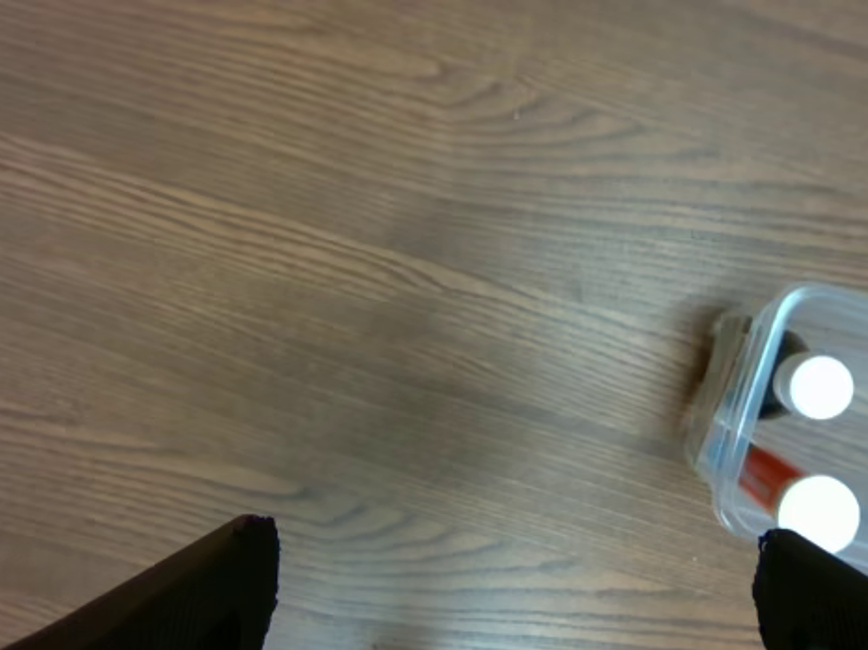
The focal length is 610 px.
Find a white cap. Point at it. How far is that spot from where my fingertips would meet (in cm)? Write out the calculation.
Where the fingertips would meet: at (509, 550), depth: about 9.5 cm
White cap: at (813, 379), depth: about 28.0 cm
Ahead = object depth - fingertip depth = 28.0 - 9.5 = 18.5 cm
Right of the fingertips: about 13.9 cm
Down from the fingertips: about -1.4 cm
Total distance = sqrt(ahead^2 + right^2 + down^2) = sqrt(18.5^2 + 13.9^2 + (-1.4)^2) = 23.2 cm
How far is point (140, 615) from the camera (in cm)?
6.3
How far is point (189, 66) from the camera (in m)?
0.376
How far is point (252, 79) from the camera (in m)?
0.378
